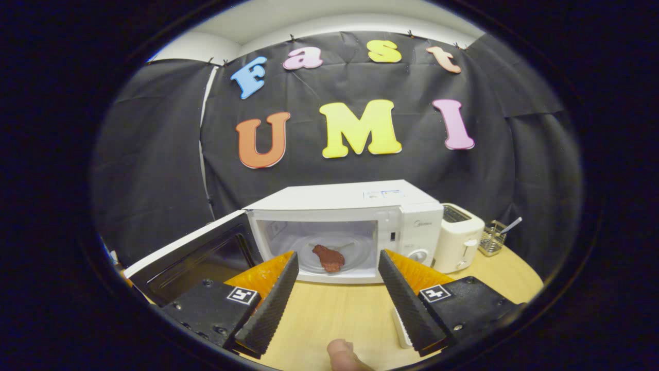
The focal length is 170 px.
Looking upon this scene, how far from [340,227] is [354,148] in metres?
0.40

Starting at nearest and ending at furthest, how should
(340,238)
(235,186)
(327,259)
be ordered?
1. (327,259)
2. (340,238)
3. (235,186)

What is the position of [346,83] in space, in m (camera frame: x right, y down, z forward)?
(0.078, -0.612, 0.678)

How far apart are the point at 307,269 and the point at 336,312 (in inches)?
6.38

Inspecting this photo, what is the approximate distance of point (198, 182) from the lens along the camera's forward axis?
2.466 ft

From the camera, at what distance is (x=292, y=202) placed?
399 millimetres

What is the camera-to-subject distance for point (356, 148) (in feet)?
2.37

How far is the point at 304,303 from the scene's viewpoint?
0.30 m

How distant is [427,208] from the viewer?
0.26m

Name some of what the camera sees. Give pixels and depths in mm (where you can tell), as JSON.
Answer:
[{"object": "white toaster", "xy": [458, 241], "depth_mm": 300}, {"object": "white microwave oven", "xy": [355, 206], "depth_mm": 315}, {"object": "wire rack", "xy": [491, 238]}]

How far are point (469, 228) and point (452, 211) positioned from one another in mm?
144

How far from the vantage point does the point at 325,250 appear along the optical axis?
460mm

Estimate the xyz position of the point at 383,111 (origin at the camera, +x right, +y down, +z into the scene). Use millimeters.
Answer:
(248, -417, 671)

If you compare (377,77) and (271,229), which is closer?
(271,229)

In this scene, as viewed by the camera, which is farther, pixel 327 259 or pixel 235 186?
pixel 235 186

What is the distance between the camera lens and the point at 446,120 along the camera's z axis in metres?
0.60

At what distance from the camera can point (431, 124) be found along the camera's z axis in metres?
0.63

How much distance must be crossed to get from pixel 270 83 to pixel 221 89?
42.4 cm
